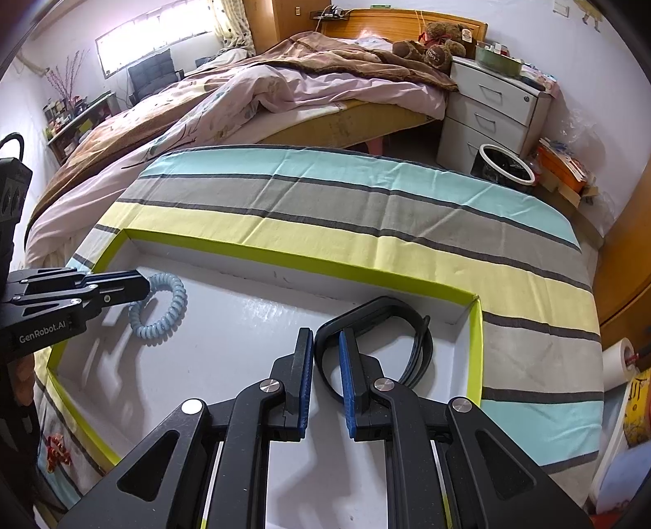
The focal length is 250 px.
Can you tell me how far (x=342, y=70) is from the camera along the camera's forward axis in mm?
716

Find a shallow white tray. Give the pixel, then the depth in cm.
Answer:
[251,322], 14.9 cm

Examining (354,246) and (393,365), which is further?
(354,246)

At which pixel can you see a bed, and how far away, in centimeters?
(285, 91), 61.4 centimeters

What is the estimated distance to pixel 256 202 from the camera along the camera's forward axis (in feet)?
0.719

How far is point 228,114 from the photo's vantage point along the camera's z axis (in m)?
0.530

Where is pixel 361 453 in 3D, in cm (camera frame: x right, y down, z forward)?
(1.9, 9.6, 10.2)

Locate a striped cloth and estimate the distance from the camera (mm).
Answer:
(367, 210), 203 mm

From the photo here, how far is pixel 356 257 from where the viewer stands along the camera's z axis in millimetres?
177

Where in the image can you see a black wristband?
(420, 338)

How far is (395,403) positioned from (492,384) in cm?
10.1

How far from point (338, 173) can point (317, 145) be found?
59.5 centimetres

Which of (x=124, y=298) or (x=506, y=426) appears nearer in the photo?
(x=506, y=426)

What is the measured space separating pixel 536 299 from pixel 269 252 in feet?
0.643

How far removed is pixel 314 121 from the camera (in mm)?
684

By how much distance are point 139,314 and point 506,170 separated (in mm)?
1119

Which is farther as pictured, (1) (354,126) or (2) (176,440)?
(1) (354,126)

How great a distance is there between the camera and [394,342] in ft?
0.448

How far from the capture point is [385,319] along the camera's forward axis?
135 millimetres

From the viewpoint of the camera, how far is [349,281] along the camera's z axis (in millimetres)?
139

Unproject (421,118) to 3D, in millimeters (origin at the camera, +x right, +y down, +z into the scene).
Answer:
(401, -610, 876)
